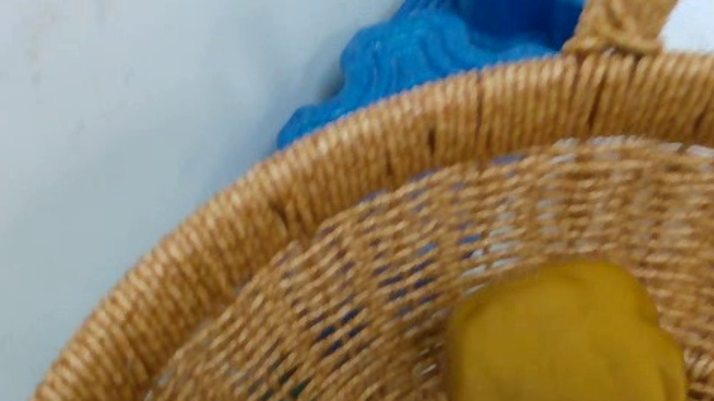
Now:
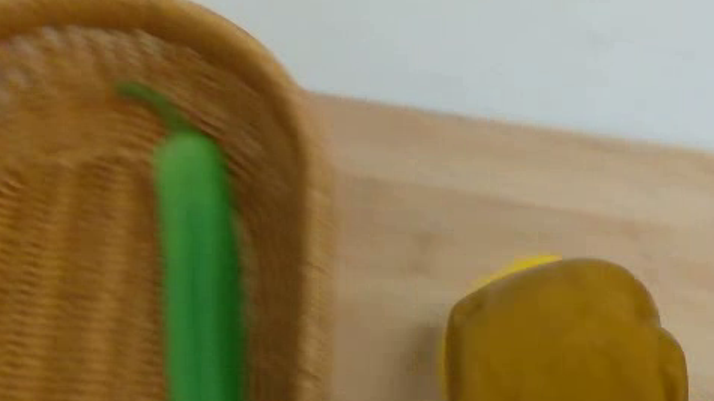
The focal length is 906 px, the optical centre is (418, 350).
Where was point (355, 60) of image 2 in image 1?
out of view
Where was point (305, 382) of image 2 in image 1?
out of view
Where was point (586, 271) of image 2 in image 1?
moved
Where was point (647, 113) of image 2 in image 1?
out of view
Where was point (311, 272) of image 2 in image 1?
out of view
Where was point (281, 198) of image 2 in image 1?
out of view
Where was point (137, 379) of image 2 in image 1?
out of view
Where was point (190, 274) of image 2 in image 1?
out of view
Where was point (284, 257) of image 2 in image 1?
out of view
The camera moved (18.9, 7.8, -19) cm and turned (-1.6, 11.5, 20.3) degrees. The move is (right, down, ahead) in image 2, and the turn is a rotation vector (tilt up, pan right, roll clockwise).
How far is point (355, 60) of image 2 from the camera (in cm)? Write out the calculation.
Match in image 1: out of view, so can't triangulate
Depth by eye: about 48.5 cm
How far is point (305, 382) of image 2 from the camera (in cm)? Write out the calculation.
Match in image 1: out of view, so can't triangulate
Depth by eye: about 32.2 cm
